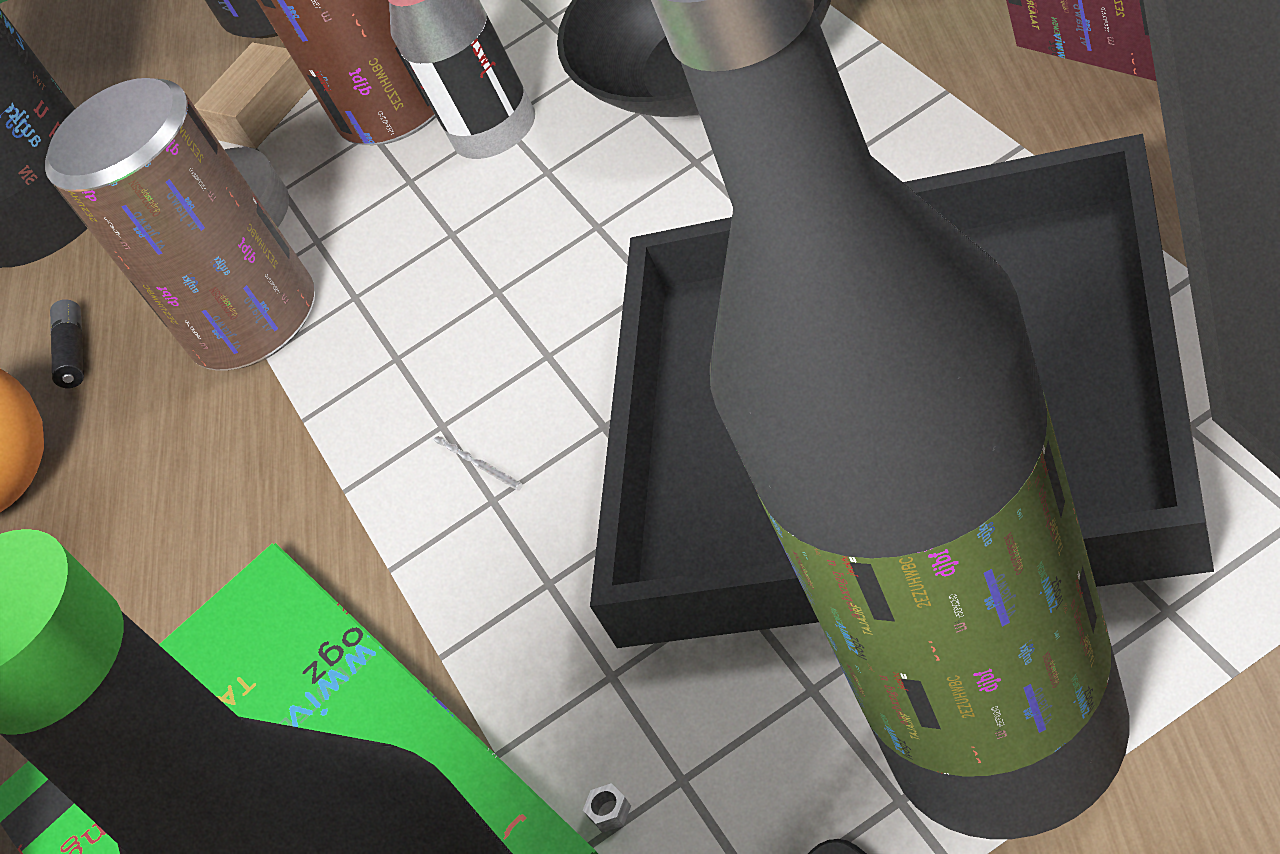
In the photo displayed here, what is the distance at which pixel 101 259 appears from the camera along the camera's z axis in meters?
0.890

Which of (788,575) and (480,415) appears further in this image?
(480,415)

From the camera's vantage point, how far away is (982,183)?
2.210 feet

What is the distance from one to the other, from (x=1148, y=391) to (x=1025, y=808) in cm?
17.0

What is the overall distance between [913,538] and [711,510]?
232 millimetres

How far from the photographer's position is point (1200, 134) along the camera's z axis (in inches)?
15.21

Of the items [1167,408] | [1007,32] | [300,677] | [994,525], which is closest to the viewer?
[994,525]

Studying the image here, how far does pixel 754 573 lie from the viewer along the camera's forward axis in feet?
1.938

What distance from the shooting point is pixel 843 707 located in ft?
1.898

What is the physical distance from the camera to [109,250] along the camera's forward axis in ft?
2.446

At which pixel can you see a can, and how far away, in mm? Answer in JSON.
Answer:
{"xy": [181, 222], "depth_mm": 731}

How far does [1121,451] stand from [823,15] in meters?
0.261

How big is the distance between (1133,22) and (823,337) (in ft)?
1.228

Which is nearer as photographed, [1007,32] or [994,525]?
[994,525]

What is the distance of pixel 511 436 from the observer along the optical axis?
0.710 meters

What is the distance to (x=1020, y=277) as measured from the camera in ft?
2.188

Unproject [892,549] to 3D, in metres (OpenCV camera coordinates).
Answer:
(0.060, 0.029, 0.421)

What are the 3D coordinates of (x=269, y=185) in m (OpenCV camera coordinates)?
(-0.178, -0.116, 0.848)
